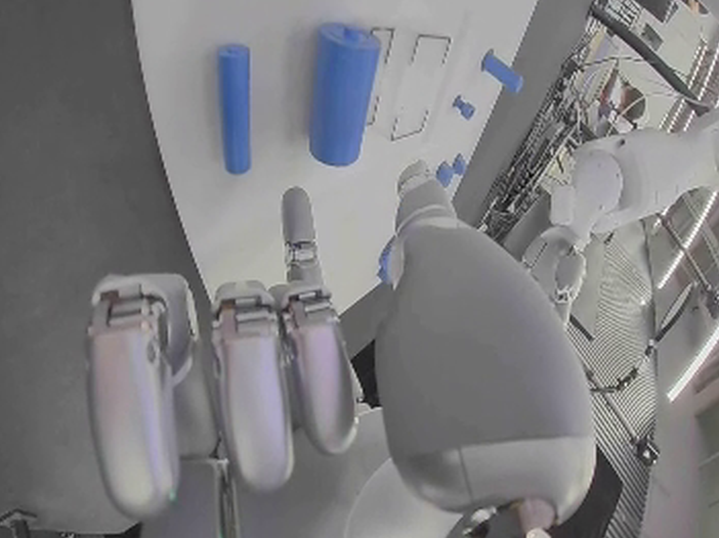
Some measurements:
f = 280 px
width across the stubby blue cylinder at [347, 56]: 1.1 in
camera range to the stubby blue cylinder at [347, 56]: 4.6 in
